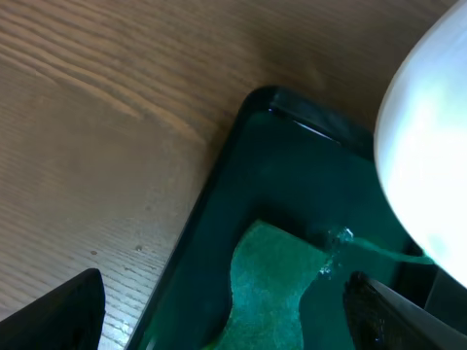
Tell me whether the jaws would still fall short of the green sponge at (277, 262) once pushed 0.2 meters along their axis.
No
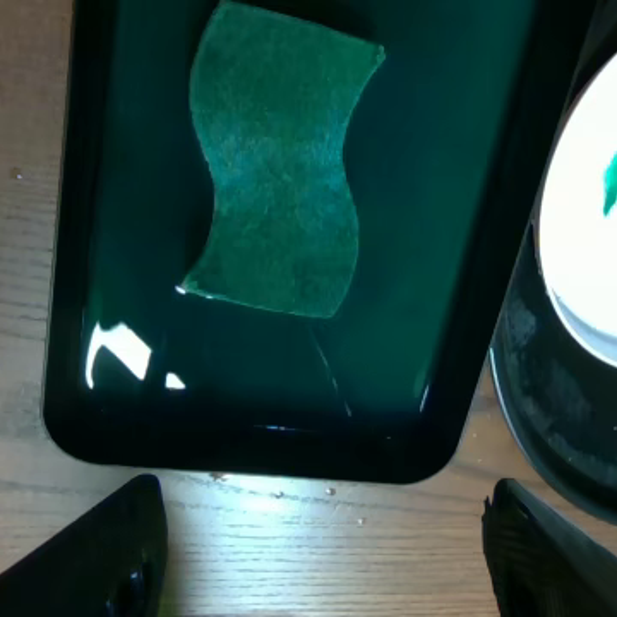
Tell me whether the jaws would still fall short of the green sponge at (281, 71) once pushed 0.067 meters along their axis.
Yes
